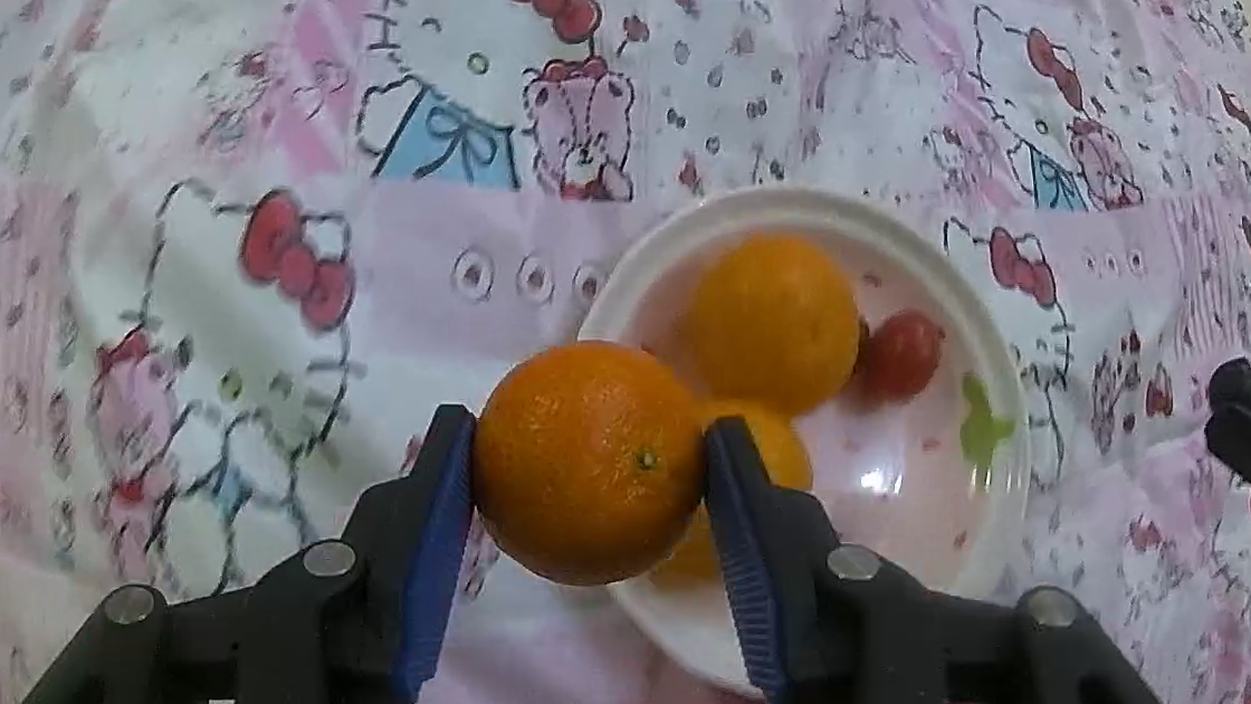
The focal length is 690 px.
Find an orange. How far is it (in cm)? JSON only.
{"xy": [586, 446], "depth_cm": 10.4}
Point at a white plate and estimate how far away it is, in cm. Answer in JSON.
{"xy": [897, 486], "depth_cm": 25.3}
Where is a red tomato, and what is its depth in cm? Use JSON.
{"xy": [904, 350], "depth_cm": 25.1}
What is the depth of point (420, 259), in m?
0.226
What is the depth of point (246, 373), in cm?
19.6
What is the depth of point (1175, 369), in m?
0.297
